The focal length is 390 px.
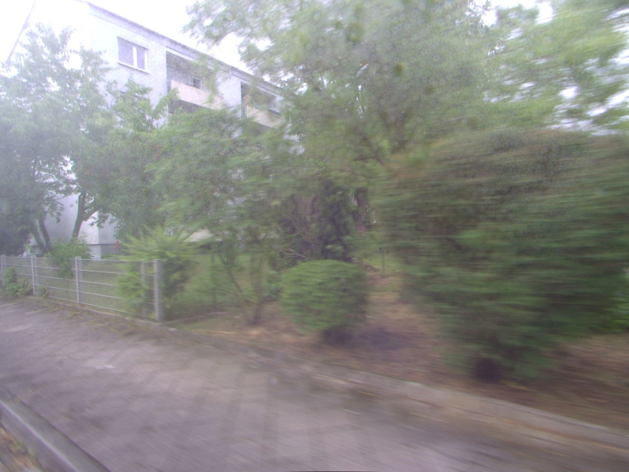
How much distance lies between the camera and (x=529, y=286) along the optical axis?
238 cm

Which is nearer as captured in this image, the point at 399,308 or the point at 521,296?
the point at 521,296

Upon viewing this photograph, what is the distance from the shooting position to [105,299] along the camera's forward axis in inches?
285

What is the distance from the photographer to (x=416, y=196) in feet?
9.10

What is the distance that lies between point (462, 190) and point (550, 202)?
20.9 inches

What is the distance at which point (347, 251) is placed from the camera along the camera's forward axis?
360 inches

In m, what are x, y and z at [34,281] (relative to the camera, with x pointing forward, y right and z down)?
(9.28, -6.54, 1.02)

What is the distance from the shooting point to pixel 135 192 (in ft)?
33.2

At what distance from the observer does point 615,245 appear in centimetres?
221

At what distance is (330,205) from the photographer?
27.9 feet

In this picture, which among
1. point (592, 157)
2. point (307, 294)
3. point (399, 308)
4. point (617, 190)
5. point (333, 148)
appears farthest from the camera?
point (399, 308)

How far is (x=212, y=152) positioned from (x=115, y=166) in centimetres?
770

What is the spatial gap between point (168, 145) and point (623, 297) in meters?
4.98

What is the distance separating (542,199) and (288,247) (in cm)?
733

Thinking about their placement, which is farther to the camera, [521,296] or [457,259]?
[457,259]

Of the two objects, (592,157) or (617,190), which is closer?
(617,190)

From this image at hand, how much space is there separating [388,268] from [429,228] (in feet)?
31.6

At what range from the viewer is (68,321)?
6.59m

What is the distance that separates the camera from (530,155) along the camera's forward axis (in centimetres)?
247

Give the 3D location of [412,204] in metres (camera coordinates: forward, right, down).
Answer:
(2.88, 0.74, -0.22)

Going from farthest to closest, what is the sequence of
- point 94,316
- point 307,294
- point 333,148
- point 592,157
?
point 94,316, point 333,148, point 307,294, point 592,157

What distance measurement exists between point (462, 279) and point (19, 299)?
412 inches

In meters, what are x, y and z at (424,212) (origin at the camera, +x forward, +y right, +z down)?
(2.77, 0.80, -0.16)
